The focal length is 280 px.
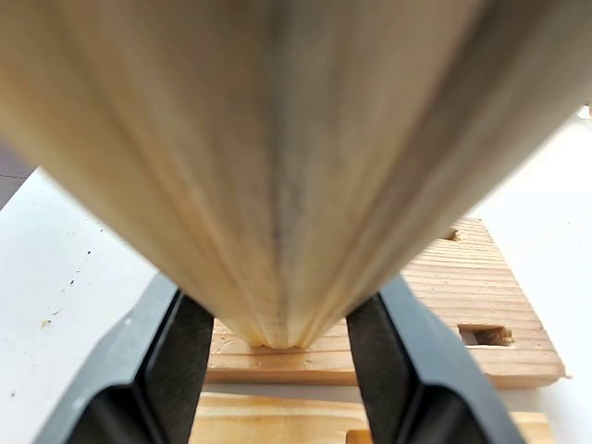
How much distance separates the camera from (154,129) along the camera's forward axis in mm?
36

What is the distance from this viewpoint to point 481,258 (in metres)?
0.167

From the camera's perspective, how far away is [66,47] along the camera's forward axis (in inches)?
1.19

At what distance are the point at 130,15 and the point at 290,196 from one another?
0.028m

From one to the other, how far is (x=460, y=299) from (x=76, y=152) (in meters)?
0.168

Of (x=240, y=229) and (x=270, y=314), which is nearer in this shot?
(x=240, y=229)

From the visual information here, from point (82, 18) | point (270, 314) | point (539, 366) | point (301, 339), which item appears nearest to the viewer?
point (82, 18)

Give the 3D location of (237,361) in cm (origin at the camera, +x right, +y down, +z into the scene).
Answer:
(-2.2, 5.0, 11.3)

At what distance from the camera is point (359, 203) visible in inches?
1.79

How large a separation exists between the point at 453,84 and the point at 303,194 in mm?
23

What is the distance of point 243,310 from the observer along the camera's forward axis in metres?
0.070

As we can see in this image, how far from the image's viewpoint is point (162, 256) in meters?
0.056

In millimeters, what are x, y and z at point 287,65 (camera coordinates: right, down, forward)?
(0, -19, 31)

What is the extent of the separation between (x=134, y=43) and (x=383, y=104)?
2.9cm

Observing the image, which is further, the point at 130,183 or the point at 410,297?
the point at 410,297

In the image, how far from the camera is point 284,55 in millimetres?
30

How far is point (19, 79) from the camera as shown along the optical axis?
0.032 meters

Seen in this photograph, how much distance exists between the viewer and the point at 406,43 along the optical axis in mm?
30

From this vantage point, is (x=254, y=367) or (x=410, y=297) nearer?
(x=410, y=297)

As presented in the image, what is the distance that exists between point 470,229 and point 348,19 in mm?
192

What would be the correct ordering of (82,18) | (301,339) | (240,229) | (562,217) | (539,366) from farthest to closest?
(562,217)
(539,366)
(301,339)
(240,229)
(82,18)

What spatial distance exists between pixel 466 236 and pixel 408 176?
166mm

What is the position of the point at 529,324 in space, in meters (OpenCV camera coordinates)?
(0.123, 0.045, 0.144)
